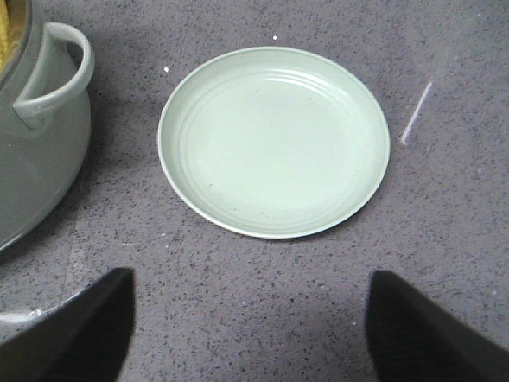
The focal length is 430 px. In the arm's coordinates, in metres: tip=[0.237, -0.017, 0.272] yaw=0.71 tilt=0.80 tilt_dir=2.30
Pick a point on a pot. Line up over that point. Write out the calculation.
Pot: at (22, 163)
Where the gripper would land: (253, 358)
Error right in the image ≈ -0.156 m
Error up in the image ≈ 0.114 m
Image right, in the arm's axes = (cos(yaw), sin(yaw)) = (cos(0.71), sin(0.71)) = (0.758, 0.652)
Image up, in the arm's axes = (-sin(yaw), cos(yaw)) = (-0.652, 0.758)
Move = error right × image right + error up × image up = -0.156 × (0.758, 0.652) + 0.114 × (-0.652, 0.758) = (-0.193, -0.015) m
New position = tip + move = (0.237, -0.017) + (-0.193, -0.015) = (0.044, -0.032) m
Distance to move = √((-0.193)² + (-0.015)²) = 0.194 m
Lined up to begin with (within 0.02 m)? 0.194 ≥ 0.02, so no
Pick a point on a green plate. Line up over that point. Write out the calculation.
Green plate: at (272, 142)
Where the gripper would land: (253, 358)
Error right in the image ≈ 0.014 m
Error up in the image ≈ 0.185 m
Image right, in the arm's axes = (cos(yaw), sin(yaw)) = (cos(0.71), sin(0.71)) = (0.758, 0.652)
Image up, in the arm's axes = (-sin(yaw), cos(yaw)) = (-0.652, 0.758)
Move = error right × image right + error up × image up = 0.014 × (0.758, 0.652) + 0.185 × (-0.652, 0.758) = (-0.110, 0.149) m
New position = tip + move = (0.237, -0.017) + (-0.110, 0.149) = (0.127, 0.132) m
Distance to move = √((-0.110)² + 0.149²) = 0.185 m
Lined up to begin with (within 0.02 m)? 0.185 ≥ 0.02, so no
